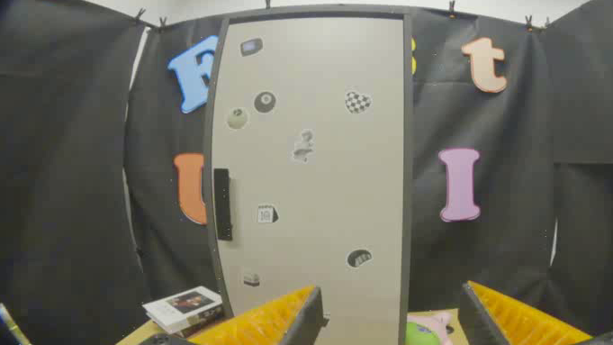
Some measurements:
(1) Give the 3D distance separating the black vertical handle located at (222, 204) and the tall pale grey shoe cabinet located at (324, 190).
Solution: 7.9 inches.
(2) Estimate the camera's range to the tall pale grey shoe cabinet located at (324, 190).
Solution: 20.5 inches.
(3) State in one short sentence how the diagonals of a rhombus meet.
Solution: The diagonals of a rhombus bisect each other at right angles.
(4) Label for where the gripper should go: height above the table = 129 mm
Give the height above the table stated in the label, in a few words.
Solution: 129 mm
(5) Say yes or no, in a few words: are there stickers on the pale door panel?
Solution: Yes, there are several.
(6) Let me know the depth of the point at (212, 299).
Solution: 33.6 inches.
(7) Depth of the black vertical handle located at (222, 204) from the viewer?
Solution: 21.5 inches.
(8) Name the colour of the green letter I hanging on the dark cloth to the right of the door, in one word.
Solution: Purple
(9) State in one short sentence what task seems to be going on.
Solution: The gripper seems to be approaching a closed, pale door, perhaps to open it.
